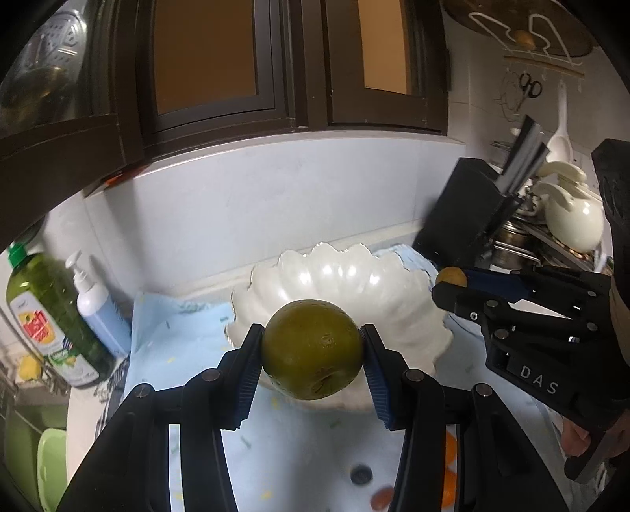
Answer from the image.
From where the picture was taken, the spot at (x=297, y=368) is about 8.7 cm away.
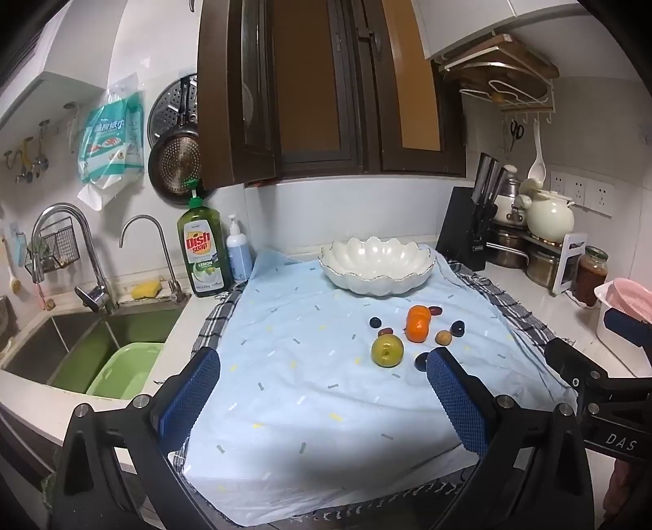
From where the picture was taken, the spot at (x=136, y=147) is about 47.8 cm away.
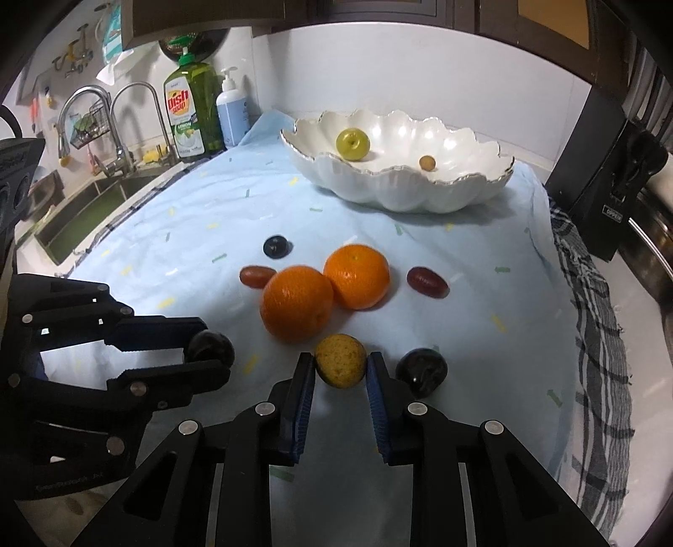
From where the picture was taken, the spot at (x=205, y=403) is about 12.8 cm away.
